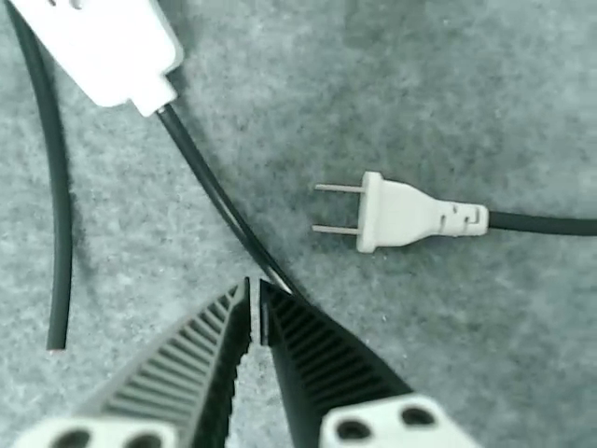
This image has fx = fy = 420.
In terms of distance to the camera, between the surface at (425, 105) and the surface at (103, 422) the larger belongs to the surface at (425, 105).
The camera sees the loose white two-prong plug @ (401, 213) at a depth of 0.12 m.
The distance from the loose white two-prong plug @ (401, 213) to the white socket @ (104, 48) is 0.09 m.
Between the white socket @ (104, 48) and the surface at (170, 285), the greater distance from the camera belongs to the surface at (170, 285).
